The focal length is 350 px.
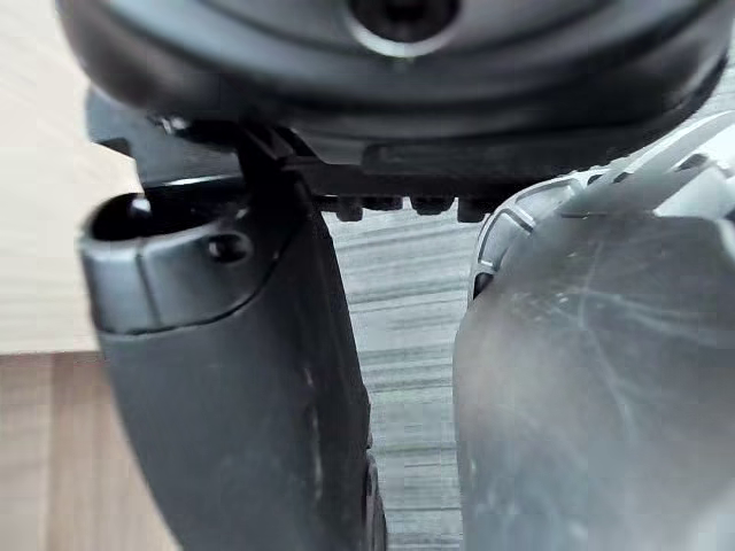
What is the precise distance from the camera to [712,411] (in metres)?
0.055

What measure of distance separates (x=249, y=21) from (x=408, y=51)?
1.8cm

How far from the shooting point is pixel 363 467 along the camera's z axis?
0.229ft

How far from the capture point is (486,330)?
90 millimetres

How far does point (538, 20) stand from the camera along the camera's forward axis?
0.037 m

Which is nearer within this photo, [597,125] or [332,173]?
[597,125]

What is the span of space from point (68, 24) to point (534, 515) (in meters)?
0.104

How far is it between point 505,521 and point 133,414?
0.217 feet

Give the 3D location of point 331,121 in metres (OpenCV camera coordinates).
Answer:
(-0.006, -0.022, 0.048)

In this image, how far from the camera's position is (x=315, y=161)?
63 millimetres

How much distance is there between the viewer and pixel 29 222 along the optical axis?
0.350 meters

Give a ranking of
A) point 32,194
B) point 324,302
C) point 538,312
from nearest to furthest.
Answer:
1. point 324,302
2. point 538,312
3. point 32,194

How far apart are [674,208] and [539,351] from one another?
0.206ft

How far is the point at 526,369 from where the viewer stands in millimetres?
77

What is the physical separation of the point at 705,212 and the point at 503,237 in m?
0.061

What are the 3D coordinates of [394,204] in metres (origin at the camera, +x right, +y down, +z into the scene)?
(0.006, -0.026, 0.114)

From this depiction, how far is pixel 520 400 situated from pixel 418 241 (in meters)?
0.568

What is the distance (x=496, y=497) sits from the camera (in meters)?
0.068

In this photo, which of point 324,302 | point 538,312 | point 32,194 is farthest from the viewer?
point 32,194

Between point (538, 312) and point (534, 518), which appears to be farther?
point (538, 312)

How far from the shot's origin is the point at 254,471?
0.053m

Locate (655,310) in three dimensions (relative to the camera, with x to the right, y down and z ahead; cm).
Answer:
(5.7, 0.6, 7.0)

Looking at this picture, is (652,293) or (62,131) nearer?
(652,293)
